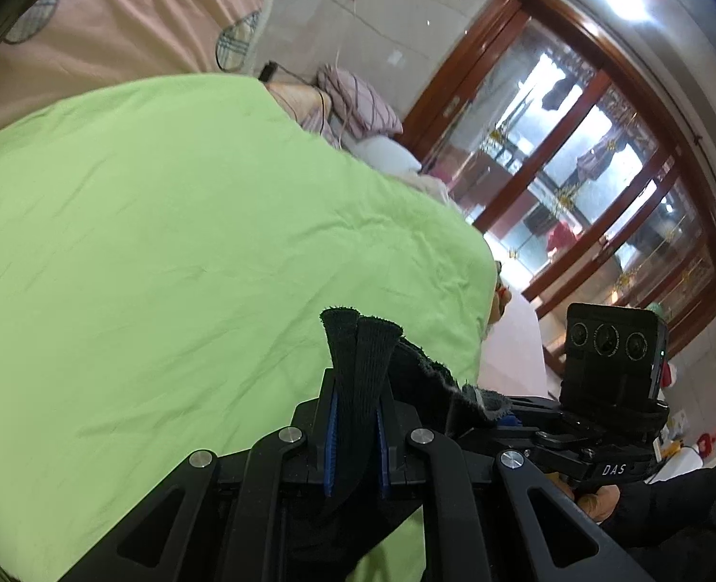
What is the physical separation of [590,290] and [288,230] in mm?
2263

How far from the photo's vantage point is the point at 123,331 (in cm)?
18.0

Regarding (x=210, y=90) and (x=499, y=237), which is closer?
(x=210, y=90)

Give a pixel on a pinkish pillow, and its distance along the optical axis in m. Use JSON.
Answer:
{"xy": [357, 101], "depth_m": 1.200}

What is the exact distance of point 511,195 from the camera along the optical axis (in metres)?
1.744

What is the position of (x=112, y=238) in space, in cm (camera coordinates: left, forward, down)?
(23.6, 21.0, -5.4)

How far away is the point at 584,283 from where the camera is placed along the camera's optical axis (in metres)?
1.690

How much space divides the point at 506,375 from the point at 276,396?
1.088 m

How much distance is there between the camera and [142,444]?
0.143m

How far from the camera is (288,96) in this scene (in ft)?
3.121

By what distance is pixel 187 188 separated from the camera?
29.3cm

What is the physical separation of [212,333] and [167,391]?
0.209 feet

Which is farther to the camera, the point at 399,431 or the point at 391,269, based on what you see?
the point at 391,269

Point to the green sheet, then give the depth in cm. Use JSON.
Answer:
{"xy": [171, 249], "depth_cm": 24.3}

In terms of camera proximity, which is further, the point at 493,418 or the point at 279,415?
the point at 279,415

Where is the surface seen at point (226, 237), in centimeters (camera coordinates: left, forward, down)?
(13.8, 28.8, -5.8)

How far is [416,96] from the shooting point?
1476 mm

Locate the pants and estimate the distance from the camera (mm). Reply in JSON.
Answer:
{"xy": [357, 364], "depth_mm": 110}

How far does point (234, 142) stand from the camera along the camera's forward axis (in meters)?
0.389

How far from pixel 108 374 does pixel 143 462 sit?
2.80 inches
